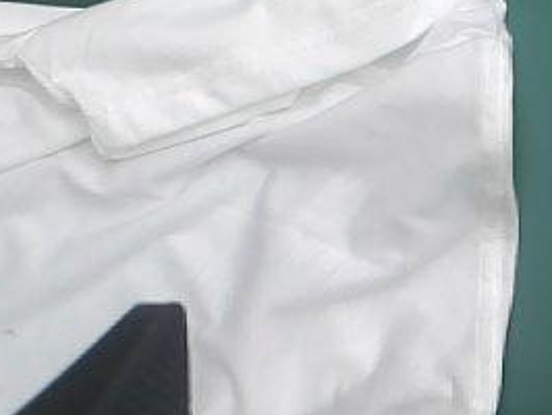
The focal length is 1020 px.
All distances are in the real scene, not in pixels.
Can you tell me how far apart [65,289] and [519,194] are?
193 mm

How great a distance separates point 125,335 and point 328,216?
0.315 m

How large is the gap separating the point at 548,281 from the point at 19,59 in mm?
250

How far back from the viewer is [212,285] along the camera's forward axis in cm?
43.1

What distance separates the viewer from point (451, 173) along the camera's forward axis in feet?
1.348

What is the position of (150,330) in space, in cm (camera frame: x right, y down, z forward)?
(-1.3, 1.3, 11.2)

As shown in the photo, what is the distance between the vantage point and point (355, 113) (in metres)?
0.428

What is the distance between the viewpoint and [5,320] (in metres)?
0.447

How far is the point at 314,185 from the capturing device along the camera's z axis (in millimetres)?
429

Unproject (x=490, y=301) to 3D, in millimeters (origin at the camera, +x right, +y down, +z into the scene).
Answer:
(84, 37, 400)

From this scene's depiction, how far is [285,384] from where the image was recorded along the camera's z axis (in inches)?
15.95

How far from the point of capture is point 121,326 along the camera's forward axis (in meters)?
0.112

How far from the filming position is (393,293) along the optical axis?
40.9 centimetres

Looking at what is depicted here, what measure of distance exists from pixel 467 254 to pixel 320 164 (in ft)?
0.237

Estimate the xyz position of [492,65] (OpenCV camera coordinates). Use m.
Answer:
(0.089, -0.058, 0.411)

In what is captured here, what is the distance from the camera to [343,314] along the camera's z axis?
16.18 inches

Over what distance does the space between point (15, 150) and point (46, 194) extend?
0.026 metres

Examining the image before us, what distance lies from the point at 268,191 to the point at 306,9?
3.13 inches
